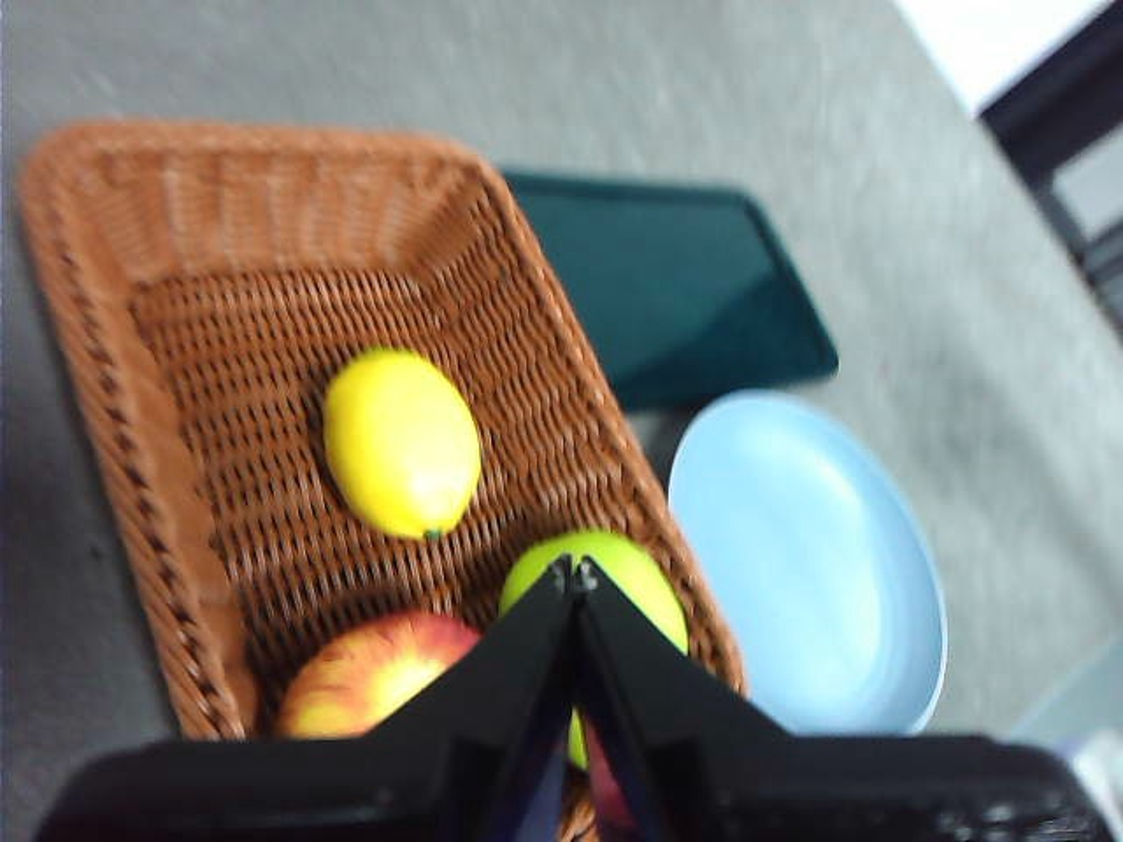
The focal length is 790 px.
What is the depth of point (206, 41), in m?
0.404
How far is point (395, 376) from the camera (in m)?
0.301
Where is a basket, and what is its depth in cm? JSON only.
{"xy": [106, 376], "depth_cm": 24.5}
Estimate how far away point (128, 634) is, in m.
0.272
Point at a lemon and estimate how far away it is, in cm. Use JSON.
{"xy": [400, 441], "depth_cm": 28.9}
